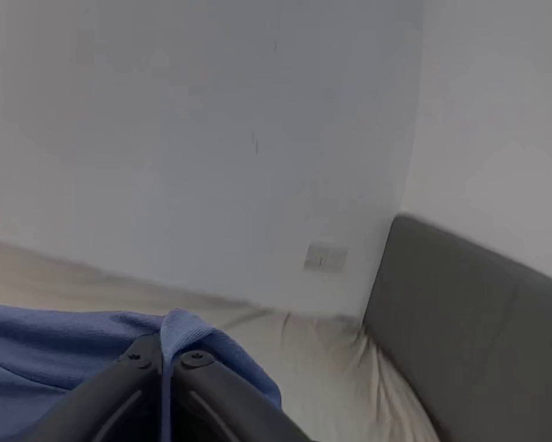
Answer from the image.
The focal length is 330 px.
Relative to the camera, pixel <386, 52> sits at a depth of 130 centimeters.
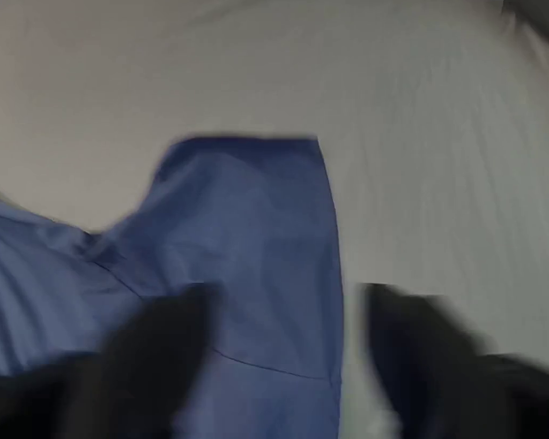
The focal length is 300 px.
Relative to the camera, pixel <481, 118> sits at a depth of 34 centimeters.
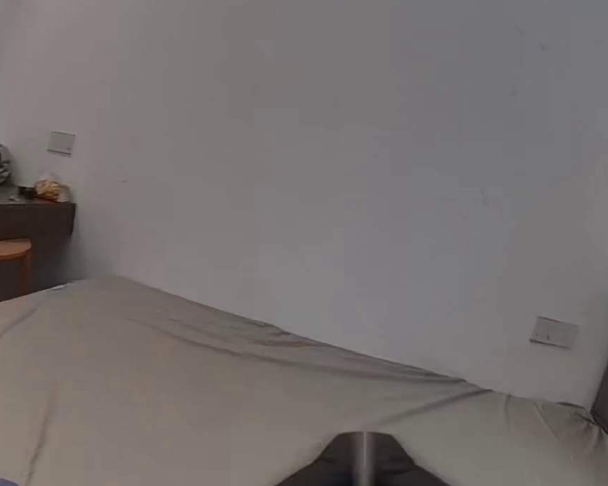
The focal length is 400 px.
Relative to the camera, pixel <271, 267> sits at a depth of 145 centimeters.
